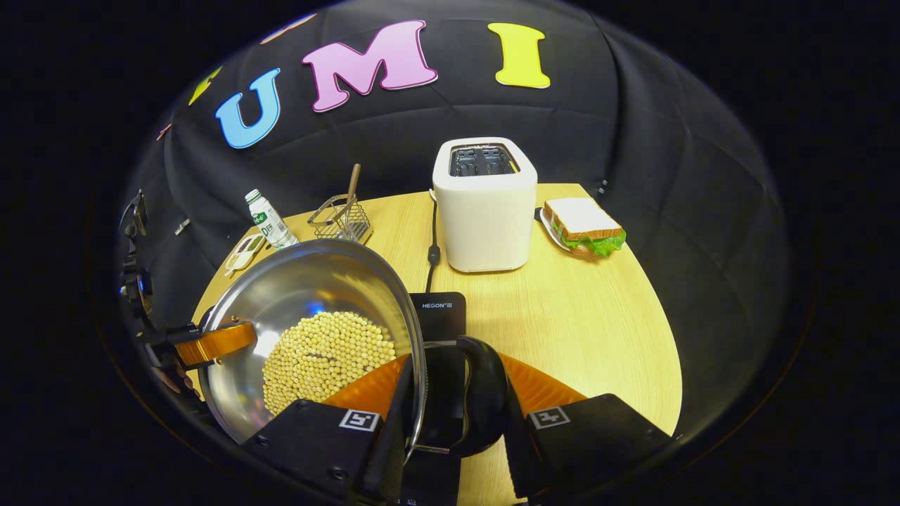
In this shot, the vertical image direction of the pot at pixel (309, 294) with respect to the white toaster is down.
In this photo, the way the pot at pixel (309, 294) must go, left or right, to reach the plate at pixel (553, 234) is right.
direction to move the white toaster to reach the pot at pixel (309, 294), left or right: left
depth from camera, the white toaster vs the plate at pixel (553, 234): closer
